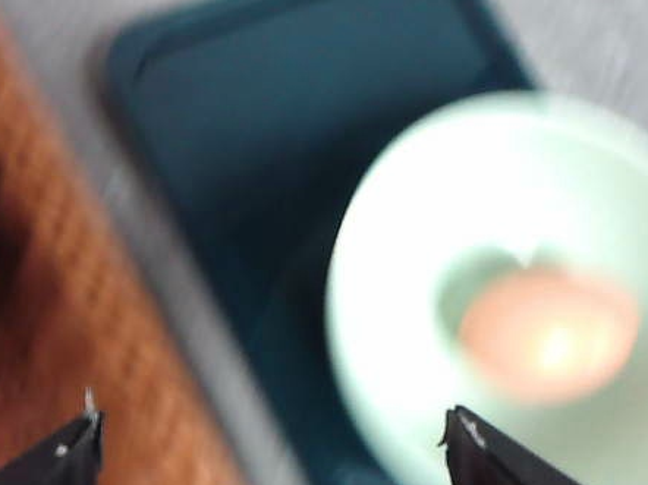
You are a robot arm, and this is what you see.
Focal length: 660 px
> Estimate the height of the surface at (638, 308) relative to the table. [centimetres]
1.8
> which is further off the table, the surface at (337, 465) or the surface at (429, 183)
surface at (429, 183)
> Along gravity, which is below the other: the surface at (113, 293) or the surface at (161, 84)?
surface at (161, 84)
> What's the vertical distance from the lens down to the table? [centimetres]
24.1
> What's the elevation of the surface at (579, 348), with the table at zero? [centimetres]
1.8
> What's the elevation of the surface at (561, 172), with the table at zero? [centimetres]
3.2
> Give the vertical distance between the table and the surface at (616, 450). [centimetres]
3.1
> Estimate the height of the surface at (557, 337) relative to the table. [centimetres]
1.5
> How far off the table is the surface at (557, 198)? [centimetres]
2.3
